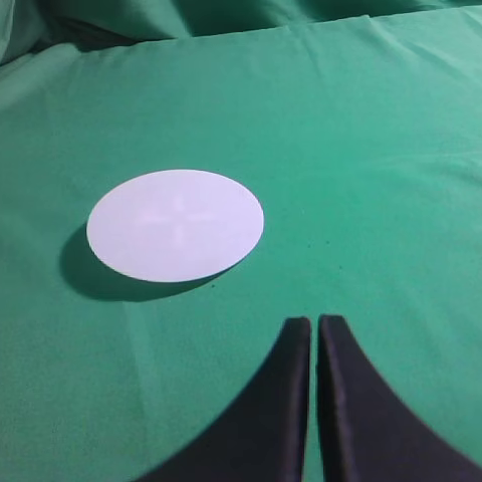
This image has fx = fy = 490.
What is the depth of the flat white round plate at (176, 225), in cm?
33.2
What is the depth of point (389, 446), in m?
0.068
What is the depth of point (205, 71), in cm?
57.5
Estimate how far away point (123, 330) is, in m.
0.286
